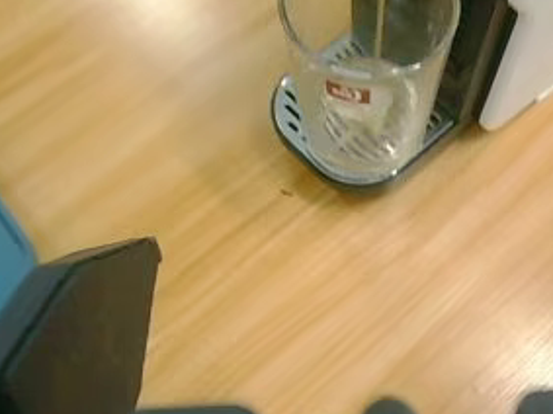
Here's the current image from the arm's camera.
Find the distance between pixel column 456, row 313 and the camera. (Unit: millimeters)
Pixel column 456, row 313 sits 289 millimeters from the camera.
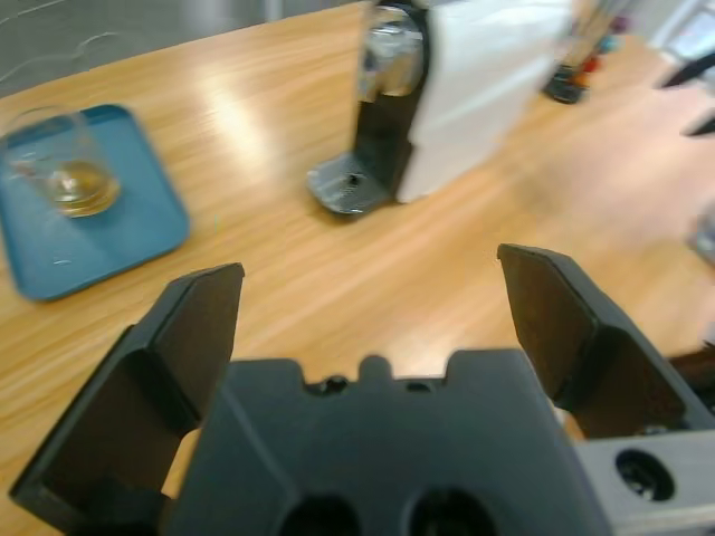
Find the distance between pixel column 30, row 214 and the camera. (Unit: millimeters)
Pixel column 30, row 214 sits 348 millimeters from the camera.
